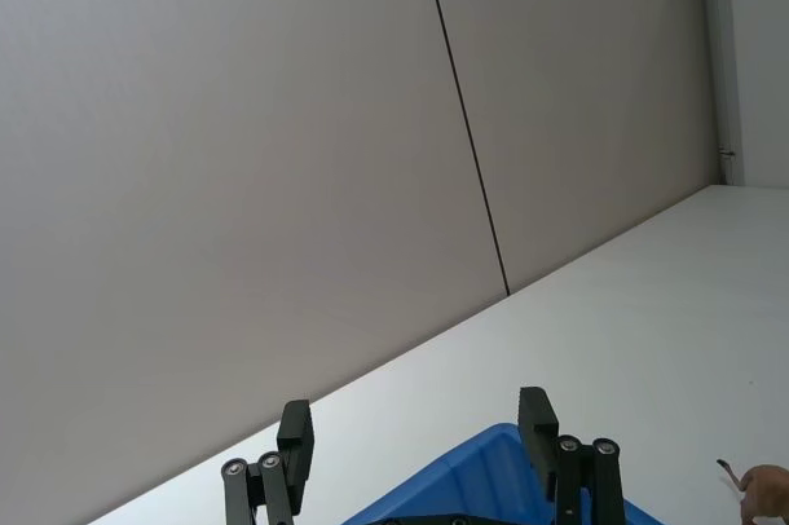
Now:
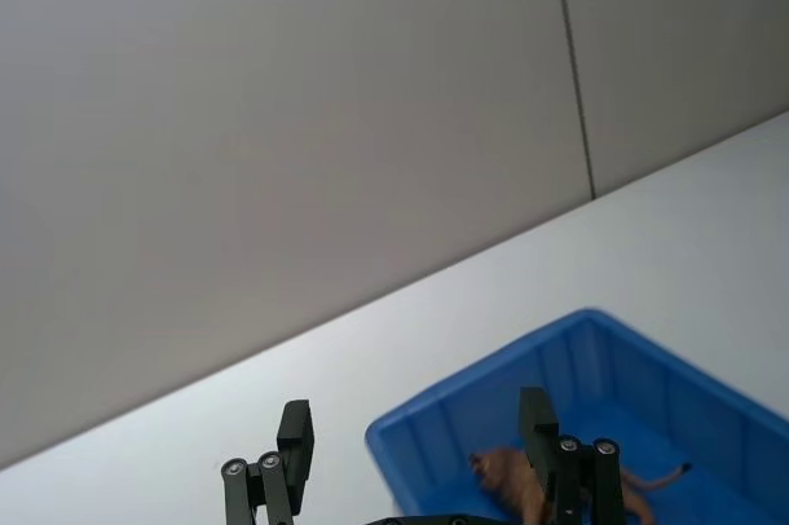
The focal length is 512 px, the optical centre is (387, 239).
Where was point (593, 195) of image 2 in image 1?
[507, 291]
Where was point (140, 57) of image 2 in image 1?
[33, 173]
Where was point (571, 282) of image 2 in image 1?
[489, 385]
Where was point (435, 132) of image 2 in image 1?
[349, 238]
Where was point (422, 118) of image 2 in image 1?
[335, 225]
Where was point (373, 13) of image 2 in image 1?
[283, 127]
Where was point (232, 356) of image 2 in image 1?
[130, 490]
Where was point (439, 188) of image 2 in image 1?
[355, 292]
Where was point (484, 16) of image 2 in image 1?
[392, 128]
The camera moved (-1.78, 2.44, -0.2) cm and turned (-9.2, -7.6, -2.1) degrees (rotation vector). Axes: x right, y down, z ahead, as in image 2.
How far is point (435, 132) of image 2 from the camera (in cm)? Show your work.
Same point in image 1: (349, 238)
Lens distortion: small
Corrected for the turn = (349, 238) rotated by (9.2, 7.6, 2.1) degrees = (419, 155)
Disparity in y = 155 - 132 = 23 px
Pixels from centre = 155 - 239 = -84 px
Depth = (focal length · move down - pixels from centre · move ahead) / disparity = (512 · 2.44 - (-84) · (-0.2)) / 23 = (1249.28 - 16.8) / 23 = 1232.48 / 23 = 53.6 cm
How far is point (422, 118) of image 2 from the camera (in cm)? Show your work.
Same point in image 1: (335, 225)
Lens distortion: small
Corrected for the turn = (335, 225) rotated by (9.2, 7.6, 2.1) degrees = (405, 141)
Disparity in y = 141 - 118 = 23 px
Pixels from centre = 141 - 239 = -98 px
Depth = (focal length · move down - pixels from centre · move ahead) / disparity = (512 · 2.44 - (-98) · (-0.2)) / 23 = (1249.28 - 19.6) / 23 = 1229.68 / 23 = 53.5 cm
